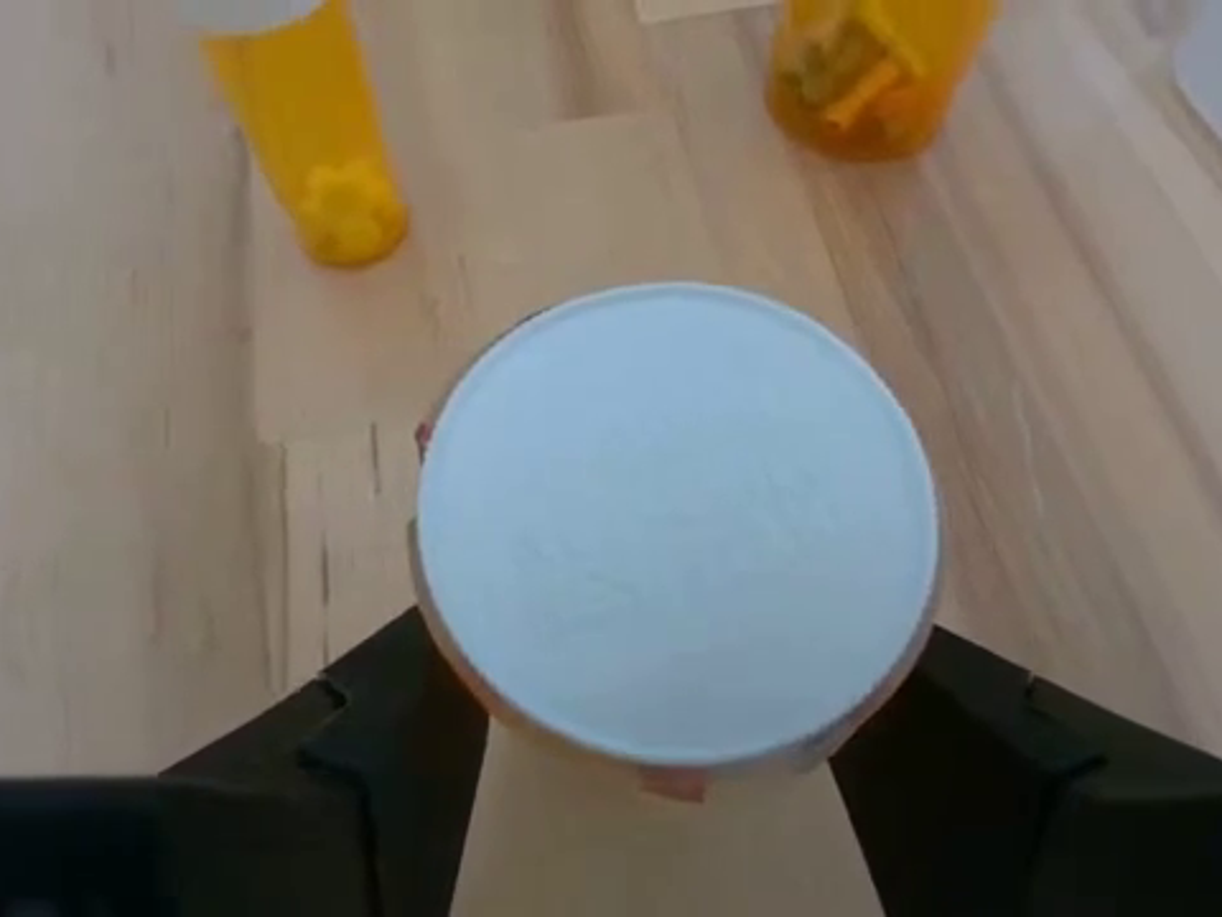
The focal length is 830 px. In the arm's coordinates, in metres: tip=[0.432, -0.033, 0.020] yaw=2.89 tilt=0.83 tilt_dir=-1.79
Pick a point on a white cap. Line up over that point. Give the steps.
White cap: at (678, 497)
Going straight down, the gripper lands at: (660, 604)
Error right in the image ≈ -0.001 m
Error up in the image ≈ -0.004 m
Image right, in the arm's axes = (cos(yaw), sin(yaw)) = (cos(2.89), sin(2.89)) = (-0.969, 0.249)
Image up, in the arm's axes = (-sin(yaw), cos(yaw)) = (-0.249, -0.969)
Move = error right × image right + error up × image up = -0.001 × (-0.969, 0.249) + (-0.004) × (-0.249, -0.969) = (0.002, 0.004) m
New position = tip + move = (0.432, -0.033) + (0.002, 0.004) = (0.434, -0.029) m
Length of the move = √(0.002² + 0.004²) = 0.004 m
Lined up before moving (within 0.02 m)? 0.004 < 0.02, so yes
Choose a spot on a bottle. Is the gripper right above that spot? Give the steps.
Bottle: at (871, 54)
Going straight down, the gripper lands at: (660, 604)
Error right in the image ≈ 0.043 m
Error up in the image ≈ 0.104 m
Image right, in the arm's axes = (cos(yaw), sin(yaw)) = (cos(2.89), sin(2.89)) = (-0.969, 0.249)
Image up, in the arm's axes = (-sin(yaw), cos(yaw)) = (-0.249, -0.969)
Move = error right × image right + error up × image up = 0.043 × (-0.969, 0.249) + 0.104 × (-0.249, -0.969) = (-0.068, -0.090) m
New position = tip + move = (0.432, -0.033) + (-0.068, -0.090) = (0.364, -0.123) m
Length of the move = √((-0.068)² + (-0.090)²) = 0.113 m
Lined up (within 0.02 m)? 0.113 ≥ 0.02, so no
